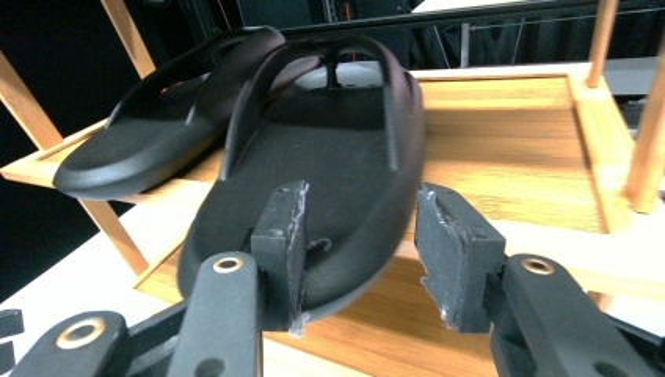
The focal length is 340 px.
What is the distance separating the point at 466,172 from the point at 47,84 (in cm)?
128.6

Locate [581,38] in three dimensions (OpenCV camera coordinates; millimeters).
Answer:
(1250, -750, 1697)

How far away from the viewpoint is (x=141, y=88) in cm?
28.5

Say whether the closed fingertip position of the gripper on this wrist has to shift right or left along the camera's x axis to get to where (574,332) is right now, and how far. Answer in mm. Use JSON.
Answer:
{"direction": "right", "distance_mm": 28}

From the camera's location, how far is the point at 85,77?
110.4 cm

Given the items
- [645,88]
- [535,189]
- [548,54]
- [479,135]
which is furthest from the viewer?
[548,54]

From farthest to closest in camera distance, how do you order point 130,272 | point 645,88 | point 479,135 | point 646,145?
point 645,88, point 130,272, point 479,135, point 646,145

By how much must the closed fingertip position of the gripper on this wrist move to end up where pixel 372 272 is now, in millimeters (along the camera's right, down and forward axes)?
(3, 18, -12)

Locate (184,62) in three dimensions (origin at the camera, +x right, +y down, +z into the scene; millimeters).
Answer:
(-133, -114, 306)

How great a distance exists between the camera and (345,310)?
0.336 metres

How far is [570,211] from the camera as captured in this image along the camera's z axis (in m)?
0.146

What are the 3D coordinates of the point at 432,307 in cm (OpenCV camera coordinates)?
(9.5, 11.2, 32.2)

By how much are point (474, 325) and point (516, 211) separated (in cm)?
9.3

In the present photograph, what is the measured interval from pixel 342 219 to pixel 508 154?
11.7cm

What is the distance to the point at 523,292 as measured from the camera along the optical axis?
0.200ft

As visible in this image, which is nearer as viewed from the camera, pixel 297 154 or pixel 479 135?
pixel 297 154

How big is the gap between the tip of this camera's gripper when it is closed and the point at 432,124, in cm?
15.1

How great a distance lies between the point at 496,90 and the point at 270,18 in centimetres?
158.7

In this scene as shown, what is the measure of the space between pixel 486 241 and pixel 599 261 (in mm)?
80

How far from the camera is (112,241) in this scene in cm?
38.6

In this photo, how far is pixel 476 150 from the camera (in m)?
0.202

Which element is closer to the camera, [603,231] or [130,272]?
[603,231]

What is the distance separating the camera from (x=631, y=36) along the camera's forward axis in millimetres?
1607

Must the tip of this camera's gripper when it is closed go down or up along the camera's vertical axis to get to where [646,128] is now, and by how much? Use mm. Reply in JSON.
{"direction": "up", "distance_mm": 29}

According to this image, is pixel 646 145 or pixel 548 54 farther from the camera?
pixel 548 54

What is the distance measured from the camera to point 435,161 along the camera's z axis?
0.661 feet

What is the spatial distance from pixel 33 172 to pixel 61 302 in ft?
0.762
